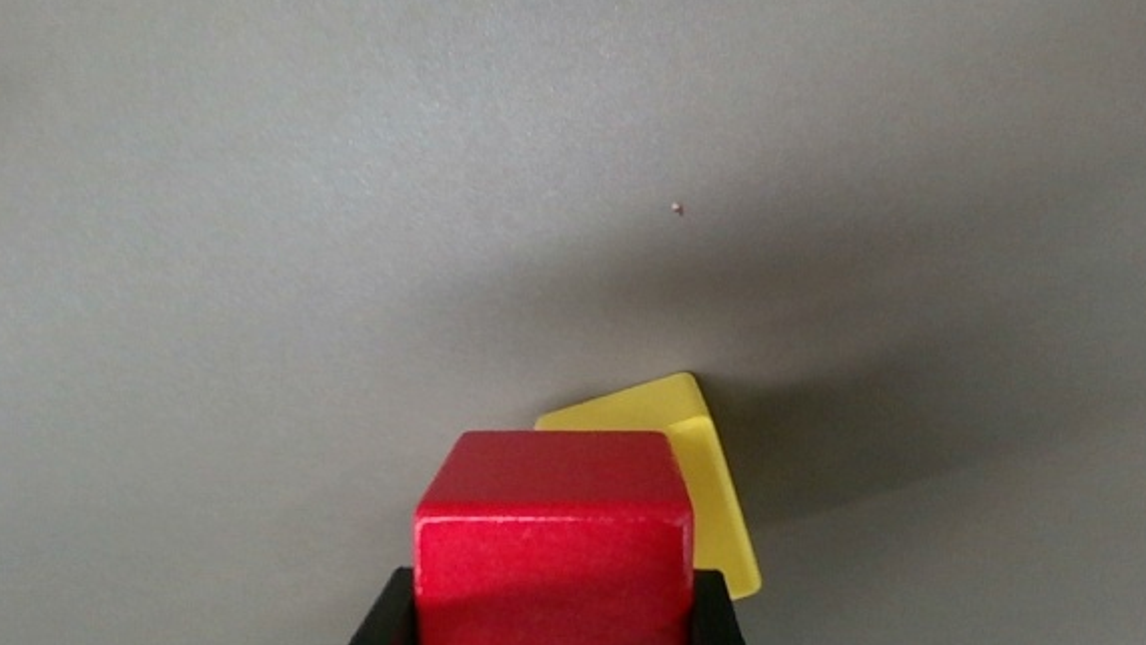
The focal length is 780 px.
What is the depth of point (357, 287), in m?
0.232
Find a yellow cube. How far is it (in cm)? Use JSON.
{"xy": [710, 463], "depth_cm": 19.4}
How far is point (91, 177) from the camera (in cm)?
22.7
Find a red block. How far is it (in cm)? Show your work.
Position in the image: (553, 597)
Opposite edges: (413, 595), (692, 595)
Size in pixels = 692 - 413 = 279 px
Physical size ≈ 5.1 cm
Depth = focal length × physical size / size in pixels = 780 × 5.1 / 279 = 14.3 cm
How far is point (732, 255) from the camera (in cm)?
23.0
